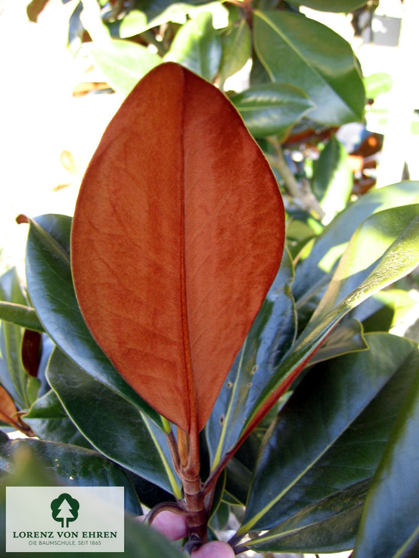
Okay, and how long is the rusty brown leaf underside? Roughly is fine.
approx. 6 inches
Width across the rusty brown leaf underside, please. Roughly is fine.
approx. 3 inches
